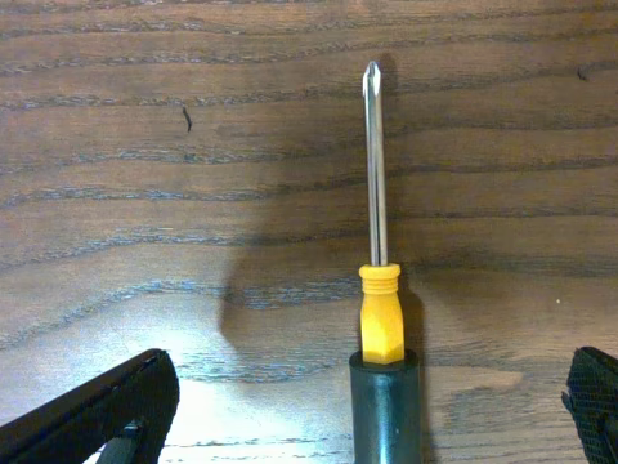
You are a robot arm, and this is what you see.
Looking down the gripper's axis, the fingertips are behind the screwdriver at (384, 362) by 0.009m.
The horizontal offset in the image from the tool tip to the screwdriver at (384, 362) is 0.005m to the right.
